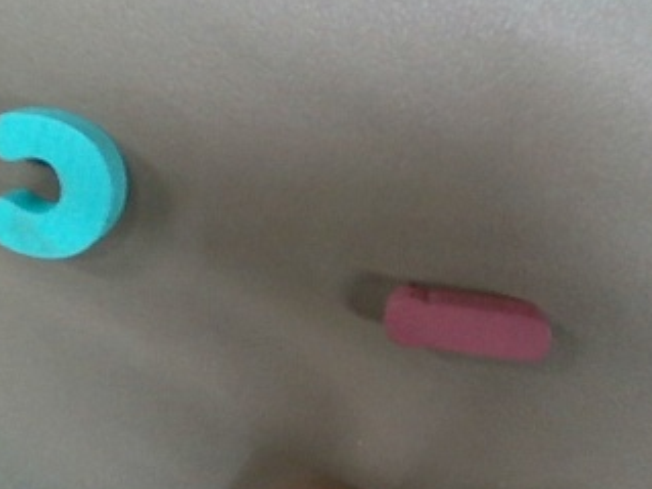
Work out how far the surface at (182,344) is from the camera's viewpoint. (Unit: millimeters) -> 146mm or so.
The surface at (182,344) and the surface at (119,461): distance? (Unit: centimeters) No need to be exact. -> Roughly 3cm.
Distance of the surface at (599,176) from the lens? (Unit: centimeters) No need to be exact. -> I'd say 13cm.
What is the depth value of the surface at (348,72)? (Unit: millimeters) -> Roughly 129mm.
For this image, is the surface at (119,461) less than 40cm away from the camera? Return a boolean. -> True
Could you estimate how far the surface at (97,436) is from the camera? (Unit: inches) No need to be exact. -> Close to 6in.
